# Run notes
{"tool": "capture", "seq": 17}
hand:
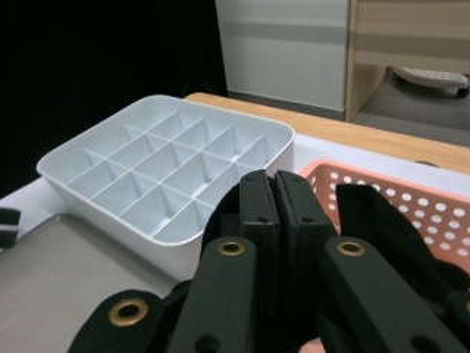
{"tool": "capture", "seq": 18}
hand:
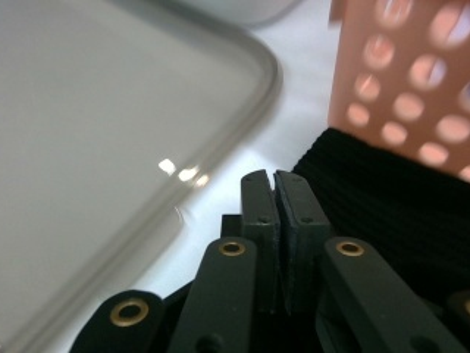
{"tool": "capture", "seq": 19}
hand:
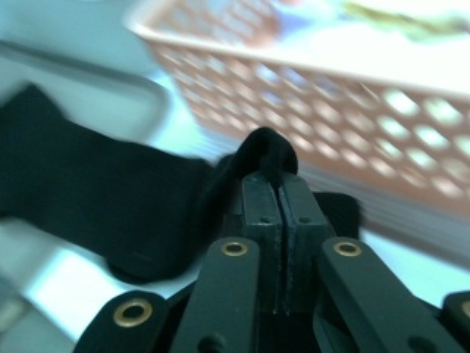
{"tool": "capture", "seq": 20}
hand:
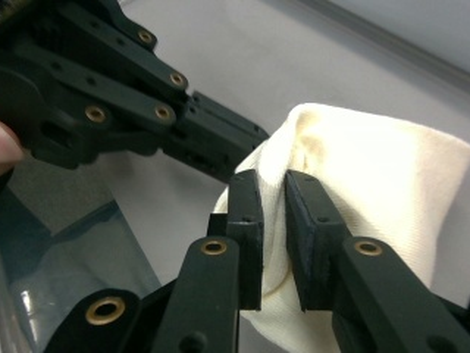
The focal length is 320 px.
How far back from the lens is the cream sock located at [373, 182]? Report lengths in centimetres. 9
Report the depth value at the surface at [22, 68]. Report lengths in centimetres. 8
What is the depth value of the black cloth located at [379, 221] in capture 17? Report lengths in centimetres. 29
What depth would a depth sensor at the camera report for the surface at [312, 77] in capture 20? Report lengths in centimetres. 18
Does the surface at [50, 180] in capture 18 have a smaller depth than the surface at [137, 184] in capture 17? Yes.
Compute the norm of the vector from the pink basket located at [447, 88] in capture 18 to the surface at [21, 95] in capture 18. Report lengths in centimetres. 20
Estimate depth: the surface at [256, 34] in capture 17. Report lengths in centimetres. 163
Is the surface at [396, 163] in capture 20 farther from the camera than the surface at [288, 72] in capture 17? No.
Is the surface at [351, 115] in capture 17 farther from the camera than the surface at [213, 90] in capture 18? Yes.
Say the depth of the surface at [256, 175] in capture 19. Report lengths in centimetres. 11
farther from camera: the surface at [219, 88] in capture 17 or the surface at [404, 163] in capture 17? surface at [219, 88] in capture 17
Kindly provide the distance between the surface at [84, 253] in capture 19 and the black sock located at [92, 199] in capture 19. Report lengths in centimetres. 4
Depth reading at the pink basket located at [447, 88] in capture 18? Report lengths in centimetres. 9
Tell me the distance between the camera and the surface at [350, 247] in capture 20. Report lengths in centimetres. 6
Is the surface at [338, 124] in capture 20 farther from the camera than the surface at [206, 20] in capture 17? No.
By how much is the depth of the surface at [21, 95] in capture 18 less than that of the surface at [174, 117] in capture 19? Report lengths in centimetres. 7
